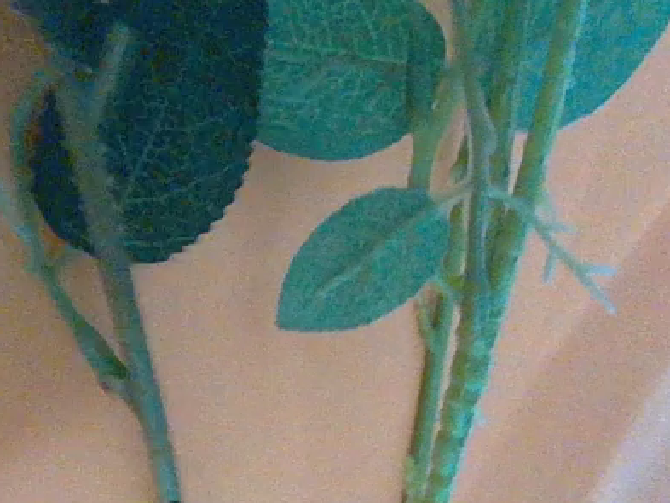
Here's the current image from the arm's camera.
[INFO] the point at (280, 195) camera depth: 4.8 in
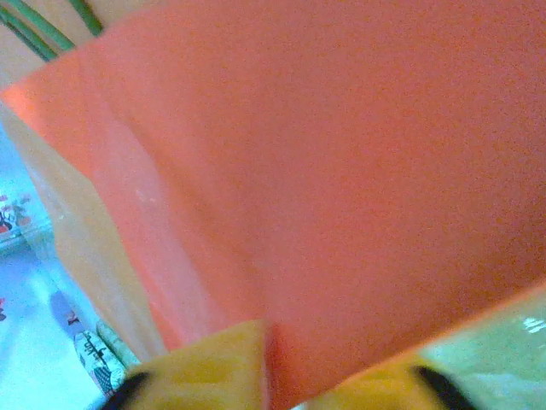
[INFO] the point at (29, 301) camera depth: 27.2 in
